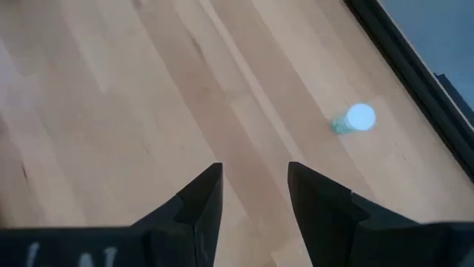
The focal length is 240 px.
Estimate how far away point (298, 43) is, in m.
0.306
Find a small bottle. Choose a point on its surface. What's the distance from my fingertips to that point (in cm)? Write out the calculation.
Where the fingertips would meet: pixel (261, 173), depth ≈ 10.9 cm
Small bottle: pixel (358, 119), depth ≈ 22.9 cm
Ahead = object depth - fingertip depth = 22.9 - 10.9 = 12.0 cm
Right of the fingertips ≈ 10.5 cm
Down from the fingertips ≈ -3.0 cm
Straight-line distance = √(ahead² + right² + down²) = √(12.0² + 10.5² + (-3.0)²) = 16.2 cm
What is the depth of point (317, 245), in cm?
8.0
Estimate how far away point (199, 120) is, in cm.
30.8
